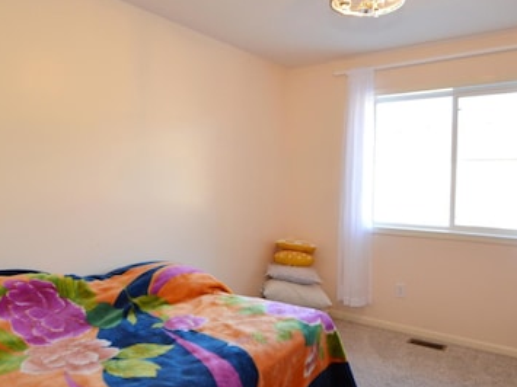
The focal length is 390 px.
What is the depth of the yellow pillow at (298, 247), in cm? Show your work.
Endpoints: (275, 242), (317, 248)
Real span ≈ 41.3 cm
Apparent span = √((317 - 275)² + (248 - 242)²) = 42 px
Depth = focal length × real span / apparent span = 390 × 41.3 / 42 = 383.5 cm
